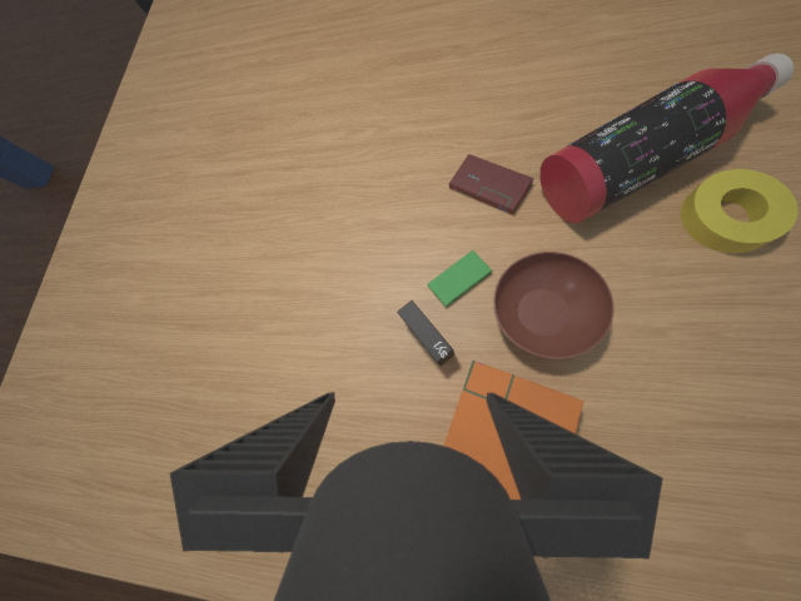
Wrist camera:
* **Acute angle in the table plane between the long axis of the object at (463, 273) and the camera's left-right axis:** 35 degrees
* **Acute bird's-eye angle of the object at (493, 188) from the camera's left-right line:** 33 degrees
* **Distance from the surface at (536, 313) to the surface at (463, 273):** 7.4 cm
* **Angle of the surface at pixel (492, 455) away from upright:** 90 degrees
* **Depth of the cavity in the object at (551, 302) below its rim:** 3.0 cm
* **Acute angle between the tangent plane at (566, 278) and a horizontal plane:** 44 degrees
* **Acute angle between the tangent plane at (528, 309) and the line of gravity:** 90 degrees
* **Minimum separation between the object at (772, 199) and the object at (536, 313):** 10.1 cm
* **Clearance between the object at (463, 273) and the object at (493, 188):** 5.3 cm
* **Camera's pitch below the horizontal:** 70 degrees
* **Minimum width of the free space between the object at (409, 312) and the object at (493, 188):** 13.1 cm
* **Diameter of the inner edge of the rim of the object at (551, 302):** 8.7 cm
